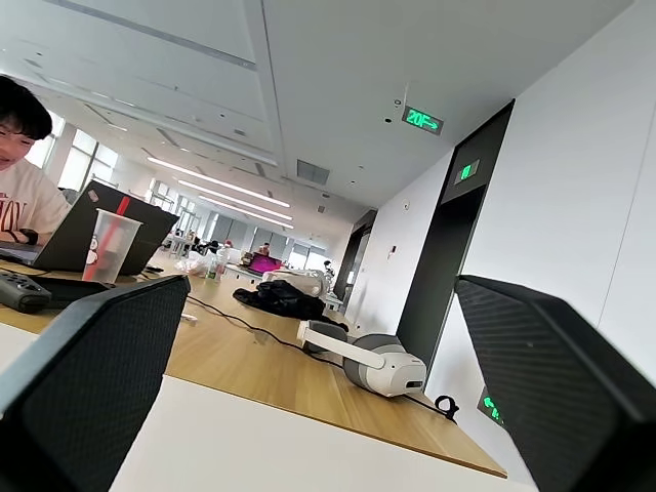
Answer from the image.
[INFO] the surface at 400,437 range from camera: 17.2 inches
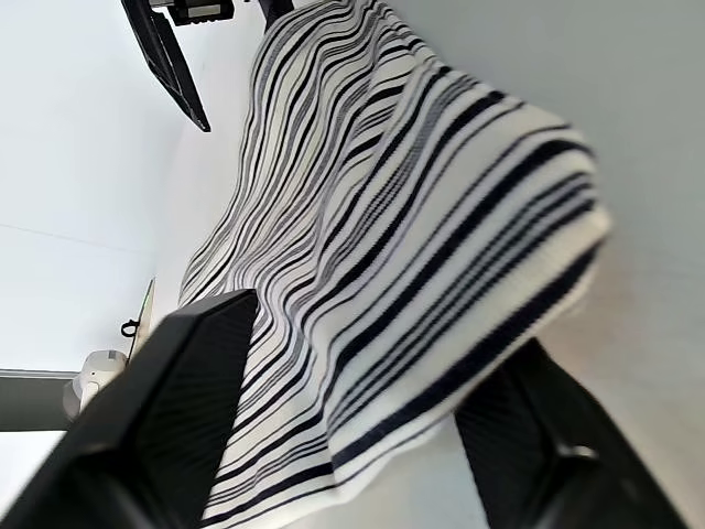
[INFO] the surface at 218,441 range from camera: 3.0 inches
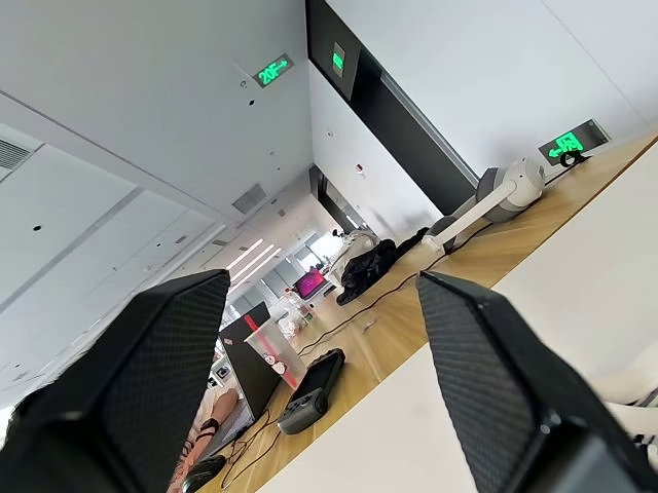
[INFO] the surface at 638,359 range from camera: 8.0 inches
